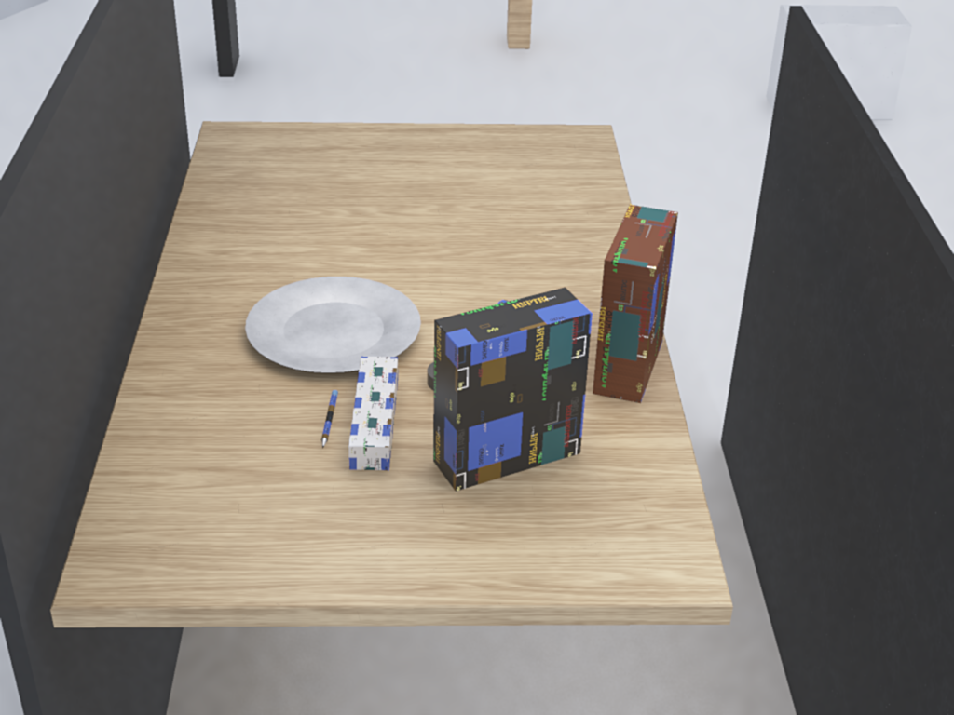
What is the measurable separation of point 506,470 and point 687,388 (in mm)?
1441

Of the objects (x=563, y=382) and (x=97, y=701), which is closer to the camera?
(x=563, y=382)

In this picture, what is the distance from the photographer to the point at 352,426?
1.62 meters

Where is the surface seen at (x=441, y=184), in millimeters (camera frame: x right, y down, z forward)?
(-57, -276, 2204)

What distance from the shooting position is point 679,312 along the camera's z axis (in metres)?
3.23

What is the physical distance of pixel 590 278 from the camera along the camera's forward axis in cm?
197.9

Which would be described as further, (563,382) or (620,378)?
(620,378)

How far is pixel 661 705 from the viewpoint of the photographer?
225.6 centimetres

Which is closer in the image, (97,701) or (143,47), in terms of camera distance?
(97,701)

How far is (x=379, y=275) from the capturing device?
197.3 cm

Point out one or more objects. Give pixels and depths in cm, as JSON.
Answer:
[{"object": "pen", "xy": [329, 417], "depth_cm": 168.3}]

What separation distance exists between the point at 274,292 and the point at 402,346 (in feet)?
0.72

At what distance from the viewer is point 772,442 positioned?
2404 mm

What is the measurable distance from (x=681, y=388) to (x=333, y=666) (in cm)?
105.9

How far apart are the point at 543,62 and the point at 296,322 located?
276.2 centimetres

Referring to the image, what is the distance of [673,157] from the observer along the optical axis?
3895 millimetres

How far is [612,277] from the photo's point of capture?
1.65 metres

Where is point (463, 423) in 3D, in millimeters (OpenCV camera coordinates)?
(-15, 73, 1534)
